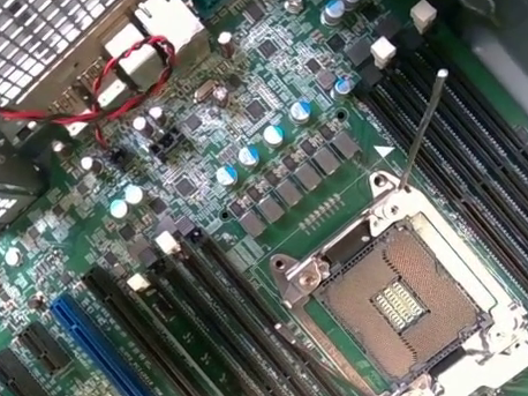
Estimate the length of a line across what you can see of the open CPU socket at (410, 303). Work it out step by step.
Real span ≈ 6.4 cm
Endpoints: (360, 348), (472, 250)
Apparent span = √((472 − 360)² + (348 − 250)²) = 149 px
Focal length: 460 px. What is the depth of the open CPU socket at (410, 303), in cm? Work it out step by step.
Depth = focal length × real span / apparent span = 460 × 6.4 / 149 = 19.8 cm
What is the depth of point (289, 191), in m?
0.195
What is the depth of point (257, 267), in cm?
20.5
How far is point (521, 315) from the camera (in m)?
0.194
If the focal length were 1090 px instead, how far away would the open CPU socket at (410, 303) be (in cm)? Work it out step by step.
Depth = focal length × real span / apparent span = 1090 × 6.4 / 149 = 46.8 cm
